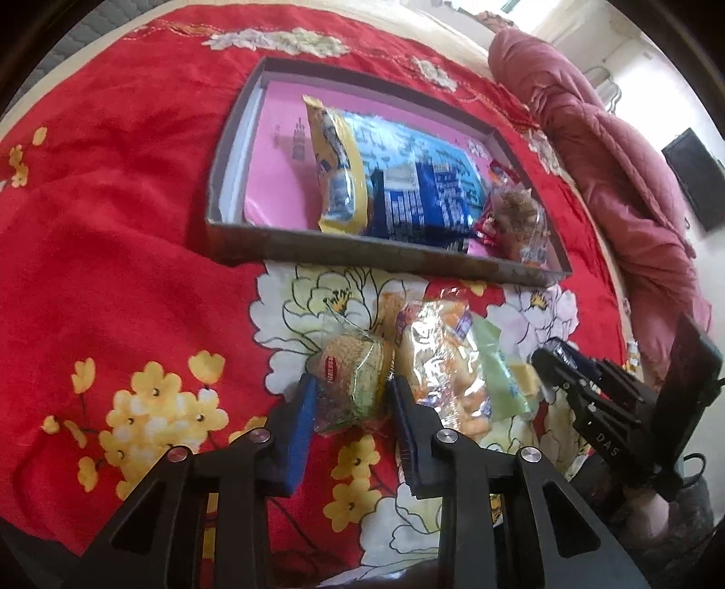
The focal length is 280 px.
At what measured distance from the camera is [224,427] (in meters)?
0.10

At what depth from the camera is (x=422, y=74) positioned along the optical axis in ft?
1.03

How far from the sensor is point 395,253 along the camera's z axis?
14.4cm

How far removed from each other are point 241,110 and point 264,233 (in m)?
0.12

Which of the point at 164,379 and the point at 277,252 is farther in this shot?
the point at 277,252

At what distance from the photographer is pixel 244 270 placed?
12.6cm

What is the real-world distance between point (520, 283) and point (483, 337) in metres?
0.09

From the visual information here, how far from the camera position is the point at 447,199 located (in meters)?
0.15

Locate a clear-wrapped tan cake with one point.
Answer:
(354, 376)

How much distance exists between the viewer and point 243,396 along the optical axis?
0.11 metres

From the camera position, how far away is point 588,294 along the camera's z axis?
262mm

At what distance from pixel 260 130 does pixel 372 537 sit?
0.887 ft

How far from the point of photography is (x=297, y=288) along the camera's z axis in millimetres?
141

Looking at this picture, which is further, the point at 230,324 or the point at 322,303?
the point at 322,303

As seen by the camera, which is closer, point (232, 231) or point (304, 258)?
point (232, 231)

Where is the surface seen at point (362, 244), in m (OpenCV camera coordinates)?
(0.003, -0.032, 0.133)

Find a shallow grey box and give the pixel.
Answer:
[362,247]

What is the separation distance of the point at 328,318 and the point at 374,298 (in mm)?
31

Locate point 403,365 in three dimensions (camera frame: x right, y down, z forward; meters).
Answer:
(0.022, 0.027, 0.131)
